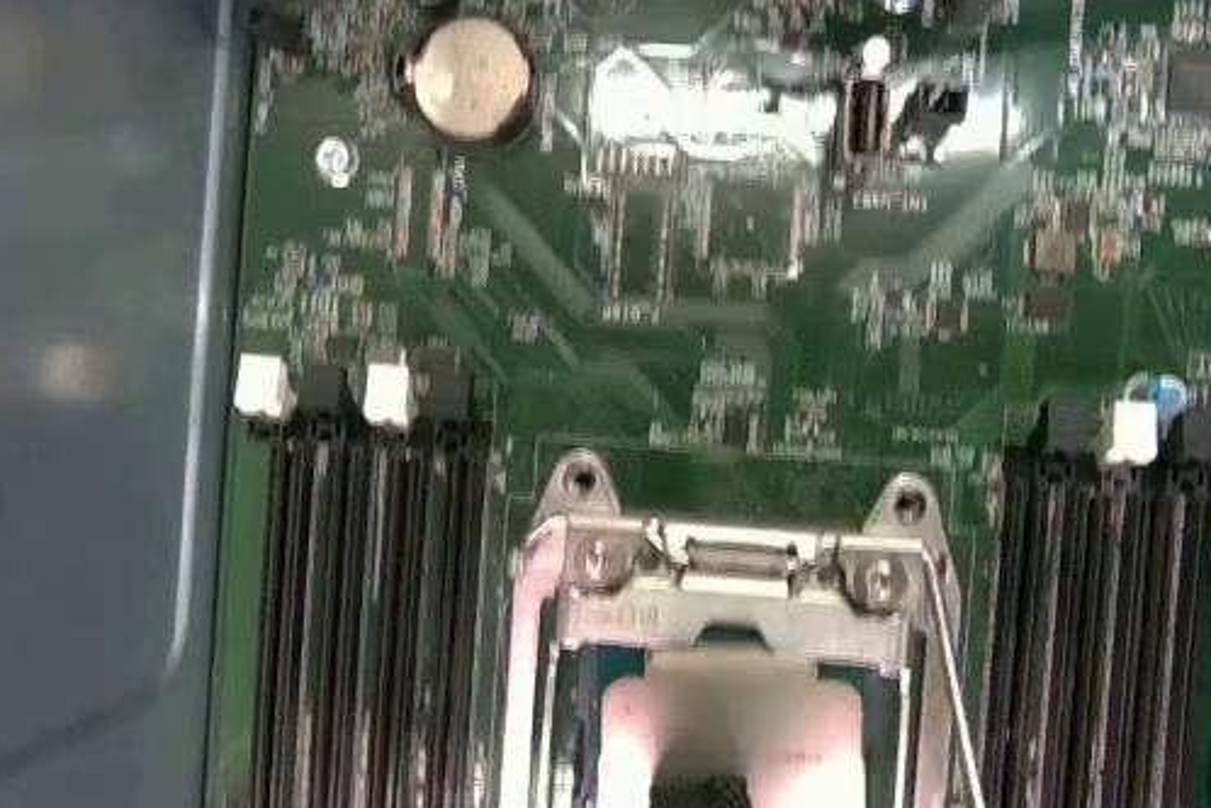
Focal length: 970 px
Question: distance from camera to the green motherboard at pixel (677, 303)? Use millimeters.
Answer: 165mm from the camera.

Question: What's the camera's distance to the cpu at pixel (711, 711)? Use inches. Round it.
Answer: That's 6in.

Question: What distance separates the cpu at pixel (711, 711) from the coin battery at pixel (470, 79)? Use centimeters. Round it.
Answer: Best guess: 11cm.

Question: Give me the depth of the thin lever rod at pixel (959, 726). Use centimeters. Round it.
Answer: About 16cm from the camera.

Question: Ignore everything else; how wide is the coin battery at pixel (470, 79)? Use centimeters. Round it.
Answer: Around 2cm, I'd say.

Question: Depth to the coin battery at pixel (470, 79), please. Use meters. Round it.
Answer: That's 0.16m.

